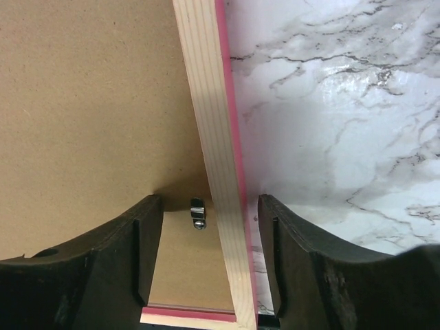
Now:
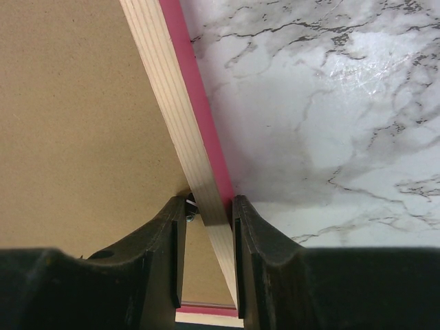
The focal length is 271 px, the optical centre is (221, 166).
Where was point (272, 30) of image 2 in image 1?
[322, 59]
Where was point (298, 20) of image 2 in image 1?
[348, 53]
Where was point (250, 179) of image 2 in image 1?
[272, 194]
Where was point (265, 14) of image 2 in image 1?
[318, 43]
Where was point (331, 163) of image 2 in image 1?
[353, 184]
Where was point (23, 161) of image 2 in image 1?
[29, 157]
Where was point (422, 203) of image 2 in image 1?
[426, 225]
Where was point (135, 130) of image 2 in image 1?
[165, 137]
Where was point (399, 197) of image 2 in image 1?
[407, 219]
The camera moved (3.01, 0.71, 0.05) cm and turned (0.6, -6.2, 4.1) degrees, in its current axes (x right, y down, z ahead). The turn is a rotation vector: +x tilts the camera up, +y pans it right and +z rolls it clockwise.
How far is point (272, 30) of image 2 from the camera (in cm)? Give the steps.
In image 1: (322, 59)
Lens distortion: small
Without the rotation = (322, 59) rotated by (-0.6, 6.2, -4.1) degrees = (348, 49)
Parallax in x = 348 - 272 = 76 px
Pixels from centre = 348 - 221 = 127 px
Depth = (focal length · move right - pixels from centre · move ahead) / parallax = (271 · 3.01 - 127 · 0.05) / 76 = (815.71 - 6.35) / 76 = 809.36 / 76 = 10.6 cm
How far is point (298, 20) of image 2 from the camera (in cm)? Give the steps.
In image 1: (348, 53)
Lens distortion: small
Without the rotation = (348, 53) rotated by (-0.6, 6.2, -4.1) degrees = (376, 40)
Parallax in x = 376 - 298 = 78 px
Pixels from centre = 376 - 221 = 155 px
Depth = (focal length · move right - pixels from centre · move ahead) / parallax = (271 · 3.01 - 155 · 0.05) / 78 = (815.71 - 7.75) / 78 = 807.96 / 78 = 10.4 cm
